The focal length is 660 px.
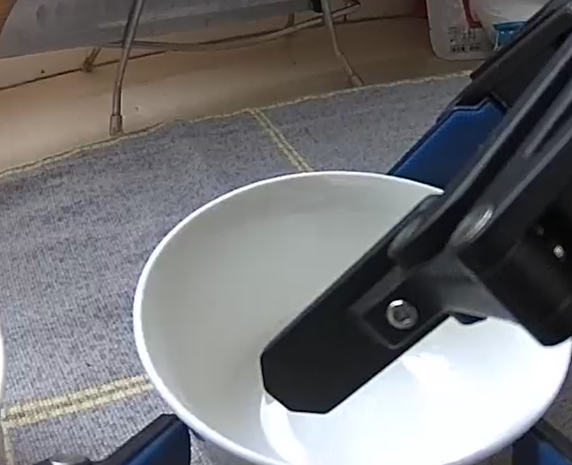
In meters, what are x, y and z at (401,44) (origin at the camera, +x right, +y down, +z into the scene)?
(0.080, -0.134, 0.450)

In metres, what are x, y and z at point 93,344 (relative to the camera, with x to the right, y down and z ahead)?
(-0.066, 0.037, 0.216)

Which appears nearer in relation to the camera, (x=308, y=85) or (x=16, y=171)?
(x=16, y=171)

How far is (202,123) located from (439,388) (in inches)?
8.26

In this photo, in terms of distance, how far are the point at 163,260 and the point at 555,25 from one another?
11.9 cm

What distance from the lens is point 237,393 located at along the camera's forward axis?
7.00 inches

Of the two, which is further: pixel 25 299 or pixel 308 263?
pixel 25 299

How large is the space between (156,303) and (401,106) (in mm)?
240

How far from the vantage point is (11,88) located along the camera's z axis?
38.7cm

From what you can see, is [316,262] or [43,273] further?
[43,273]

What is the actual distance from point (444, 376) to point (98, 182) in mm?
186

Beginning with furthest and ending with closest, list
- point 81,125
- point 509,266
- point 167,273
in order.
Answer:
point 81,125 > point 167,273 > point 509,266

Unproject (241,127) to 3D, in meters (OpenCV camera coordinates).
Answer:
(-0.023, -0.054, 0.337)

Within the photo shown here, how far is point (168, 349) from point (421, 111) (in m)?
0.244

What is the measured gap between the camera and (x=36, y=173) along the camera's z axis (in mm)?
294

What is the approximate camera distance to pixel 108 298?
0.232 meters

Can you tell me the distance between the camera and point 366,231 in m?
0.200

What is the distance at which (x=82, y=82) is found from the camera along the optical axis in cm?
39.1

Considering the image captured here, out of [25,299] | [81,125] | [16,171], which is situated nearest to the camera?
[25,299]

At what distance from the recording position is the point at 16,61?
1.268 ft

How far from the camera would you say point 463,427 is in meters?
0.162

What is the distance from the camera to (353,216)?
200mm
